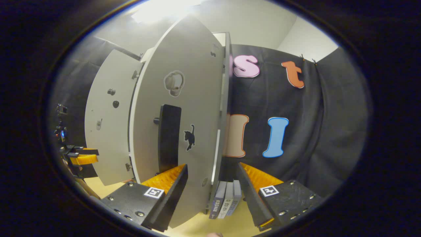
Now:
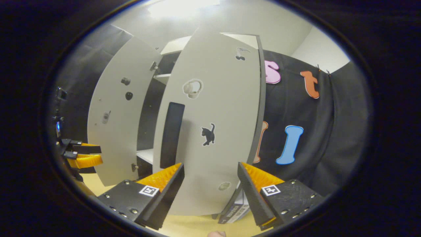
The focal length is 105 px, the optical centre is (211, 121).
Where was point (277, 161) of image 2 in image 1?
[264, 154]
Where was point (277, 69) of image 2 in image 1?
[255, 62]
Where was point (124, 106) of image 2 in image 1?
[112, 113]
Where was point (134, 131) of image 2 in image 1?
[124, 134]
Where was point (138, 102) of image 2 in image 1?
[124, 109]
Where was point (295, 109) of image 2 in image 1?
[277, 100]
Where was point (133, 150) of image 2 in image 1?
[125, 152]
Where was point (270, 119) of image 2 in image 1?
[250, 112]
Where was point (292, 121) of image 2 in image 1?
[275, 113]
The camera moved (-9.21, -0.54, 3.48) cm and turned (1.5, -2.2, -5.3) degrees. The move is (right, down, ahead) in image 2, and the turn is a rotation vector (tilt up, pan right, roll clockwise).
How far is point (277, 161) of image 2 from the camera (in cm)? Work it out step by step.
Same point in image 1: (264, 154)
Lens distortion: too large to triangulate
Depth ≈ 56.5 cm
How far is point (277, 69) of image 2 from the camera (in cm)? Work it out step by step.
Same point in image 1: (255, 62)
Lens distortion: too large to triangulate
Depth ≈ 57.3 cm
